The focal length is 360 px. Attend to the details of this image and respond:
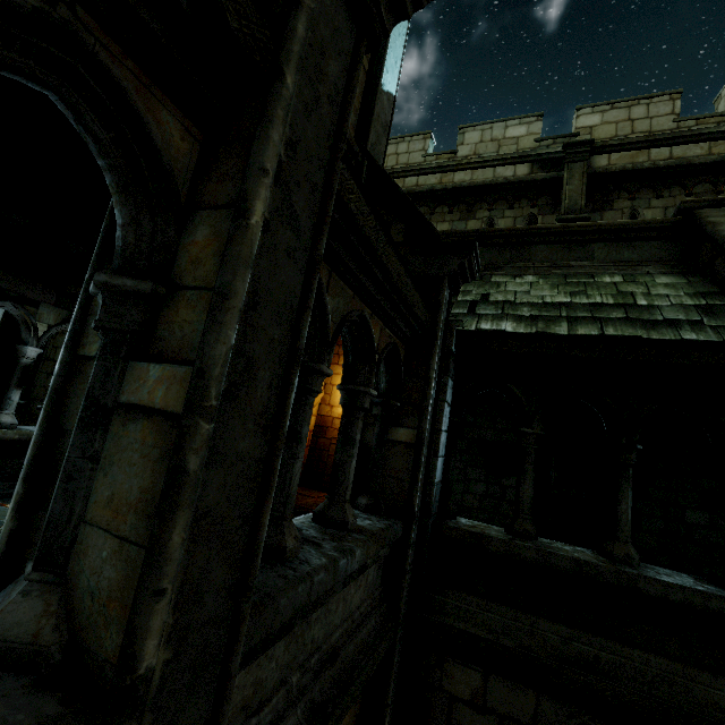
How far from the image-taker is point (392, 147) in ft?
37.1

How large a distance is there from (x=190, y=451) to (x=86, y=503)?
501 mm

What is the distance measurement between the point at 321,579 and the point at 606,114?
12.1m

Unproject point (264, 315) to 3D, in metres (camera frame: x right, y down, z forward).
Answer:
(-0.37, -0.18, 1.38)

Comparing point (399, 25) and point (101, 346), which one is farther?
point (399, 25)

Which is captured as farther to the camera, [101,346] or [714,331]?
[714,331]

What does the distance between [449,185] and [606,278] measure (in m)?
6.50

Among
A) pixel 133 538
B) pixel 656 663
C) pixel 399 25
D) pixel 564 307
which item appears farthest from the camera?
pixel 399 25

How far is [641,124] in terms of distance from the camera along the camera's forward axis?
8.75 meters

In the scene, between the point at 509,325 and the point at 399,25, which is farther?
the point at 399,25

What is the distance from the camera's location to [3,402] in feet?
17.8

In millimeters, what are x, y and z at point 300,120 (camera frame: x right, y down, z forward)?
(-252, -986, 1479)

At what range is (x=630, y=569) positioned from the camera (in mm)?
3633

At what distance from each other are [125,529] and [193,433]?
0.40 metres

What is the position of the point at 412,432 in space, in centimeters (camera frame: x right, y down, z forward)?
(57, 79, 410)

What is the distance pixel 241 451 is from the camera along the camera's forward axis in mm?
1324

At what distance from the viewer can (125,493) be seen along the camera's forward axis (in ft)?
3.89

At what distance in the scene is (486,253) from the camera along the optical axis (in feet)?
20.8

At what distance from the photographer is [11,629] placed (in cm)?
110

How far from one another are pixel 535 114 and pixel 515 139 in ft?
2.63

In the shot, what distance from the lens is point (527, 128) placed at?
981 centimetres

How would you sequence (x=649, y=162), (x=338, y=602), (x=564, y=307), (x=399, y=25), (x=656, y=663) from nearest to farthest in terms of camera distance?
(x=338, y=602), (x=656, y=663), (x=564, y=307), (x=399, y=25), (x=649, y=162)

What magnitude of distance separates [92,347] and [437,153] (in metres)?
11.5
